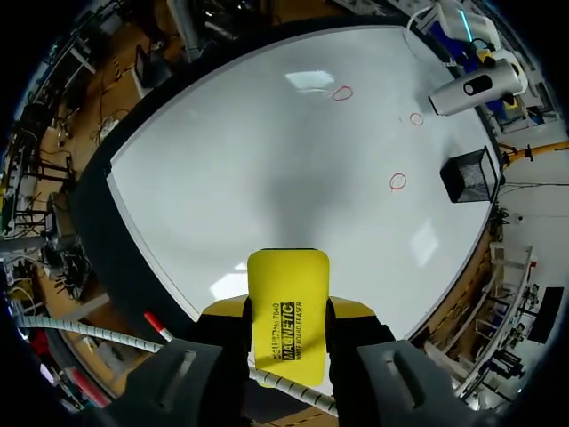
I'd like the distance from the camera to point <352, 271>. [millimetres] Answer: 238 millimetres.
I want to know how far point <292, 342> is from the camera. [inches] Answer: 3.5 inches.
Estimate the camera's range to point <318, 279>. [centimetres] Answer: 9.8 centimetres.
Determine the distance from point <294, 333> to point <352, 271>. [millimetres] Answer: 169 millimetres.
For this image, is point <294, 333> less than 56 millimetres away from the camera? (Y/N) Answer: N.
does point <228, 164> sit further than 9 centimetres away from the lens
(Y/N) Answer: Y.
